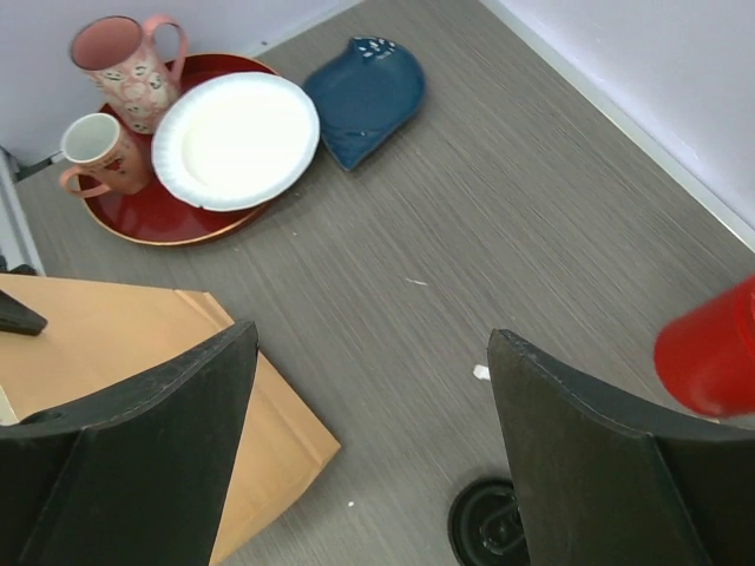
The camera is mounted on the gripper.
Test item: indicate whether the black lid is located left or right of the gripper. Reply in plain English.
Horizontally, the black lid is offset from the gripper to the right.
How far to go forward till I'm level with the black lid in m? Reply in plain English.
The forward offset of the black lid from the gripper's fingertips along the tool axis is 0.009m.
